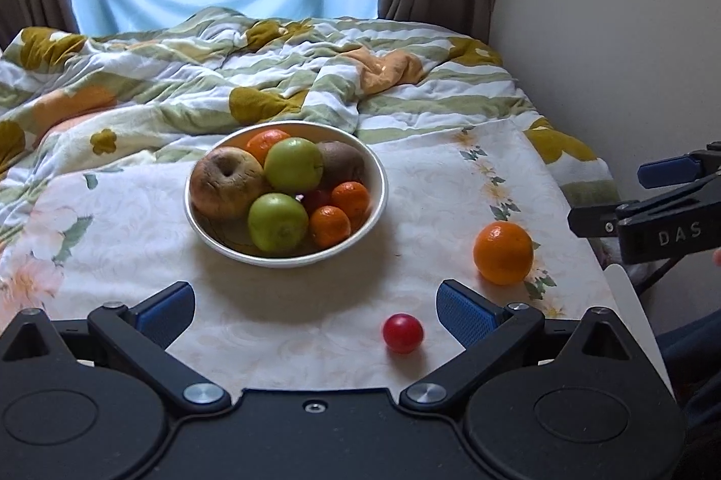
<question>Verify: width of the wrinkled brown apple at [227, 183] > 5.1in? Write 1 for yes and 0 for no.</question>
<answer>0</answer>
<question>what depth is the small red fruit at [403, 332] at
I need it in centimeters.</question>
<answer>approx. 25.9cm</answer>
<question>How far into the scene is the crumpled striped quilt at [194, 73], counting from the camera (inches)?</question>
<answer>approx. 34.8in</answer>
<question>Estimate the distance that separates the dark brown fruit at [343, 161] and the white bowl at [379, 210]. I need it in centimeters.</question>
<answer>approx. 6.4cm</answer>
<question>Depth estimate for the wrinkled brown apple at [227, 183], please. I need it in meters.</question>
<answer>approx. 0.316m</answer>
